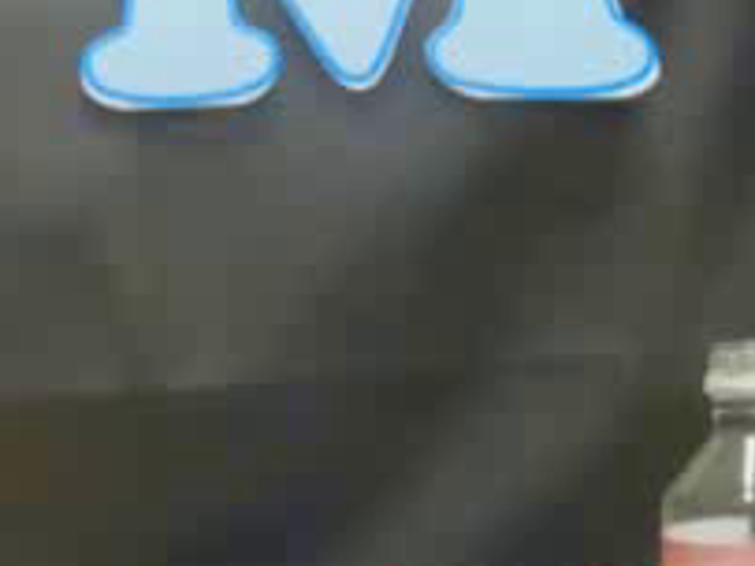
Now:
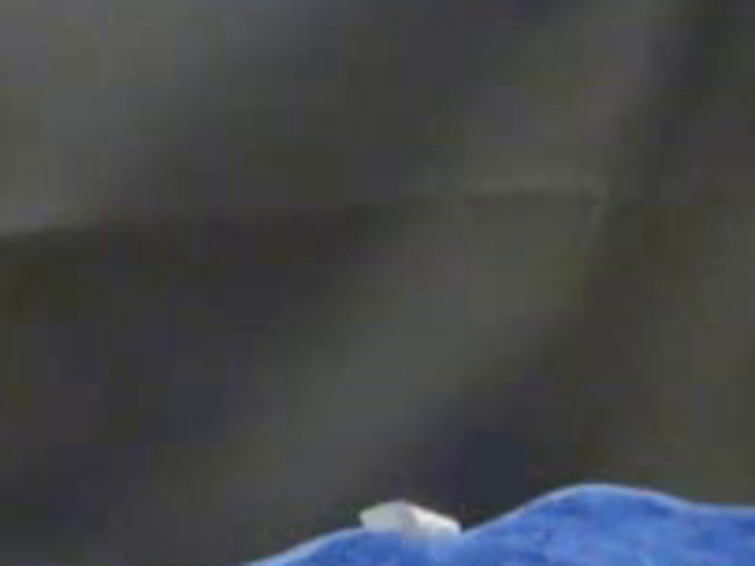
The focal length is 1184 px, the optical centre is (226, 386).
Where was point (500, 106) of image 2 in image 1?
[551, 289]
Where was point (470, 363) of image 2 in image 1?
[532, 478]
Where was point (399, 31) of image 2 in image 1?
[473, 238]
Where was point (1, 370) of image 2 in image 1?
[191, 475]
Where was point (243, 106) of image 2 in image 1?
[359, 297]
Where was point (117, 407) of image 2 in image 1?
[269, 503]
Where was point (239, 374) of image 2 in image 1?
[356, 482]
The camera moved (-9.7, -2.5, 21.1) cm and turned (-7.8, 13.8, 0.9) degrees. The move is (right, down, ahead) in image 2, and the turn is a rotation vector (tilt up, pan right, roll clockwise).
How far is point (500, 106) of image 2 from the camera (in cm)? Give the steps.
Same point in image 1: (551, 289)
Lens distortion: too large to triangulate
Estimated depth ≈ 50.5 cm
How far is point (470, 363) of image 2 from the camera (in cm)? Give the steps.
Same point in image 1: (532, 478)
Lens distortion: too large to triangulate
Estimated depth ≈ 51.9 cm
